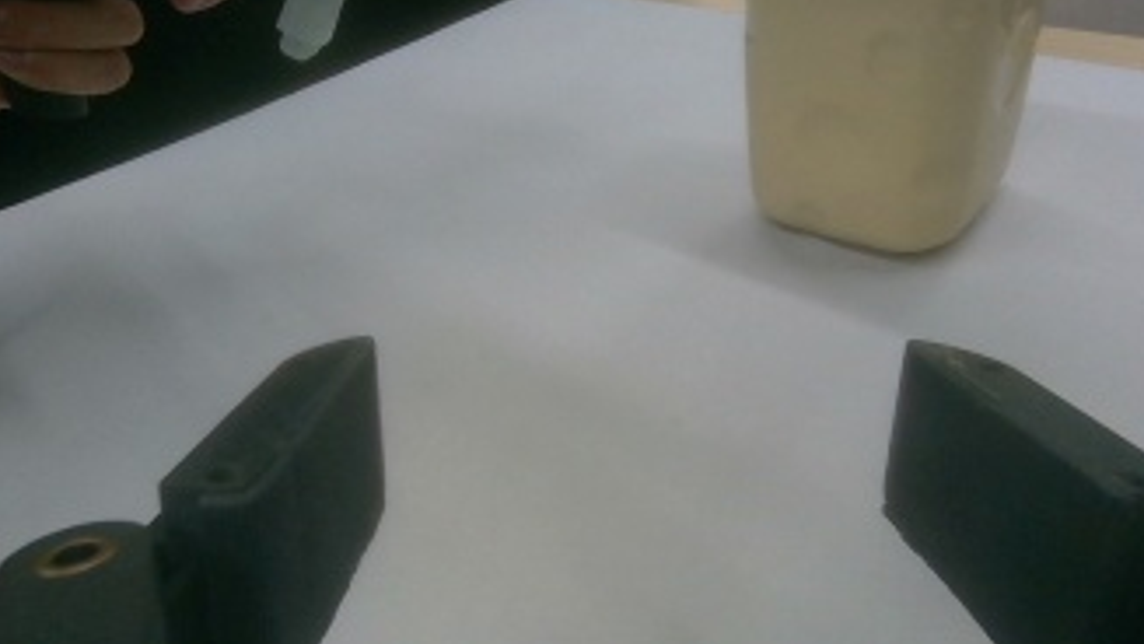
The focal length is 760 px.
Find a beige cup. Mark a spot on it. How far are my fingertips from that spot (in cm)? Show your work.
Where the fingertips would meet: at (625, 376), depth ≈ 11.2 cm
Beige cup: at (893, 22), depth ≈ 23.2 cm
Forward = object depth − fingertip depth = 23.2 − 11.2 = 12.0 cm
Right of the fingertips ≈ 9.2 cm
Down from the fingertips ≈ -10.1 cm
Total distance = √(forward² + right² + down²) = √(12.0² + 9.2² + (-10.1)²) = 18.2 cm
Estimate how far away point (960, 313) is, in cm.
25.8
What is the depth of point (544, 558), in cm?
21.0
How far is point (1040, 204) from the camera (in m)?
0.298
